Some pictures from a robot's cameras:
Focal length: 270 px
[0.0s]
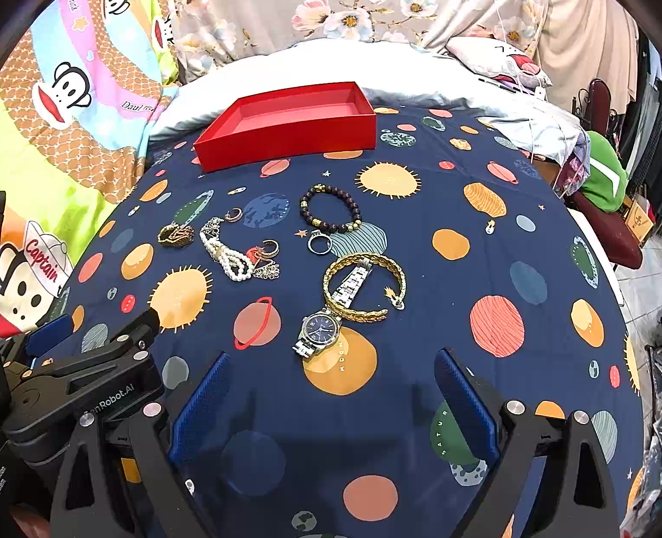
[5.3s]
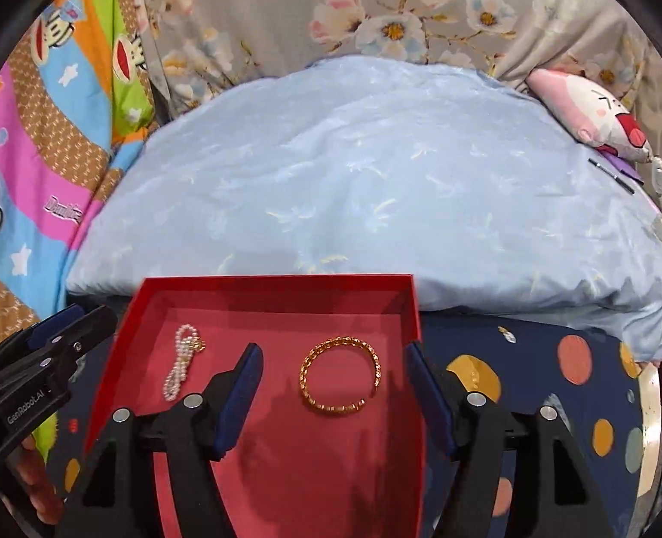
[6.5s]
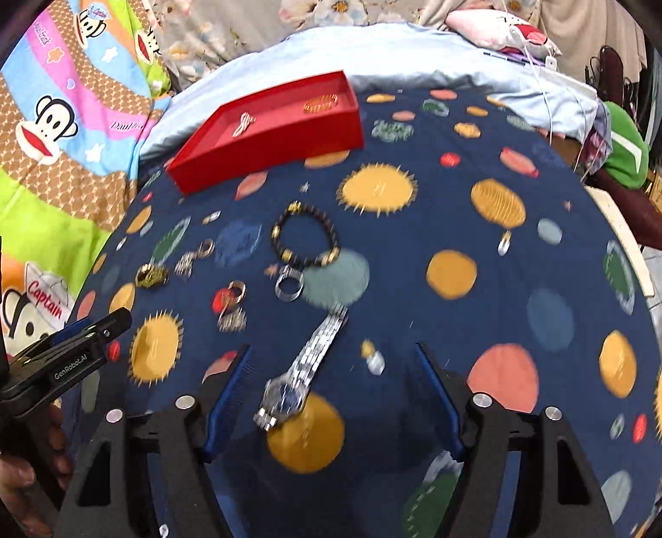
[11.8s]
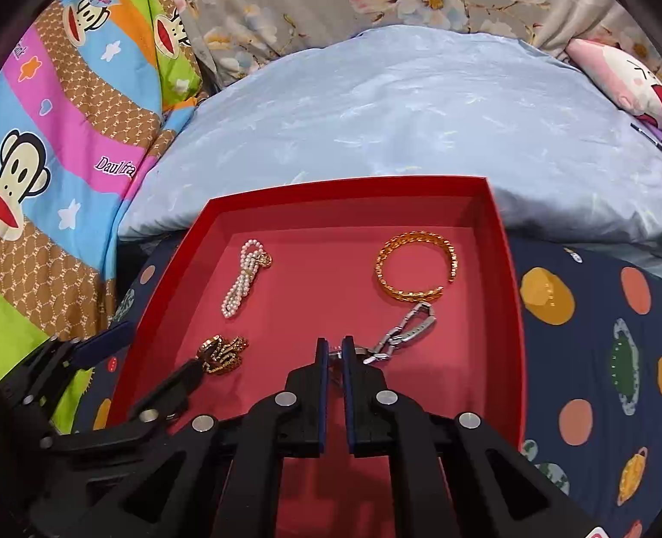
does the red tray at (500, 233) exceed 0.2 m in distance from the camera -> nope
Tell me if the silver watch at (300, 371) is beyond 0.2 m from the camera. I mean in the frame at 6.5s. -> nope
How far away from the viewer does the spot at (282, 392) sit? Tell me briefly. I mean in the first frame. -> 0.148 m, roughly.
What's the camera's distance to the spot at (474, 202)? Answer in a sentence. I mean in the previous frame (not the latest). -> Its depth is about 0.194 m.
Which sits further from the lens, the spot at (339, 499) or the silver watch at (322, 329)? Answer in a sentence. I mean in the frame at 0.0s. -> I think the silver watch at (322, 329).
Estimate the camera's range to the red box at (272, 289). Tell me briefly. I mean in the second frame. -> Roughly 0.197 m.
